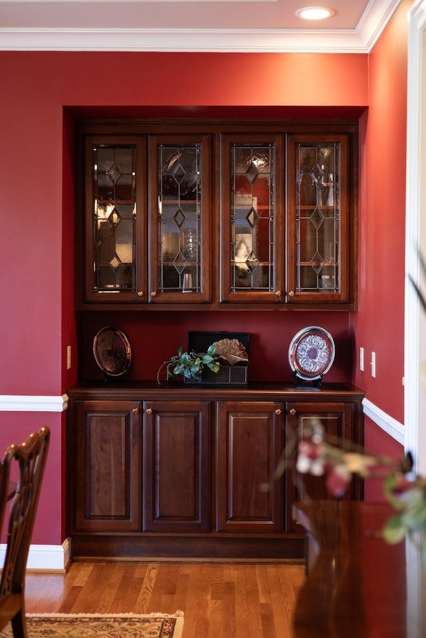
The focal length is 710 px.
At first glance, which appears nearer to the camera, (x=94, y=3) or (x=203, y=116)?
(x=94, y=3)

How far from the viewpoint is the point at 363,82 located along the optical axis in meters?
3.75

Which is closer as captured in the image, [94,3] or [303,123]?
[94,3]

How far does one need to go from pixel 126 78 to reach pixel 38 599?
8.83ft

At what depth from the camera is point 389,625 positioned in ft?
4.18

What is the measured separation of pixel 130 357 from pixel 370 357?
4.72ft

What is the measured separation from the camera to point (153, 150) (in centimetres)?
402

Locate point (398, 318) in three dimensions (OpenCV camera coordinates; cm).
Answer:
(81, 0, 308)

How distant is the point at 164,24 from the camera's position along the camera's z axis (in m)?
3.60

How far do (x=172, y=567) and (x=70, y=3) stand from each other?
2926 mm

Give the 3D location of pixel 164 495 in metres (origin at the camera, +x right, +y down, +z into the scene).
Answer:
(-0.27, 0.98, 3.90)

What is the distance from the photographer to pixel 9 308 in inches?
151

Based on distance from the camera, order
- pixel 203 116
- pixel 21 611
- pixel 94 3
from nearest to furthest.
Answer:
1. pixel 21 611
2. pixel 94 3
3. pixel 203 116

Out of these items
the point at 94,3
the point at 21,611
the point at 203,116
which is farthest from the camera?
the point at 203,116

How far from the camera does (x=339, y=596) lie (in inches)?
55.1

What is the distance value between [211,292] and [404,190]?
55.0 inches

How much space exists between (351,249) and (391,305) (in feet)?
2.81

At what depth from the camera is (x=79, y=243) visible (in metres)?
4.06

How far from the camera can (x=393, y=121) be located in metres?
3.14

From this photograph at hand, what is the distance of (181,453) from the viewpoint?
390 centimetres

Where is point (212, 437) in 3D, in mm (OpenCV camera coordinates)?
(-2, 654, 3895)

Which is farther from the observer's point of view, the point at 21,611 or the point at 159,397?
the point at 159,397

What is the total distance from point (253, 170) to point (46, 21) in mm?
1338
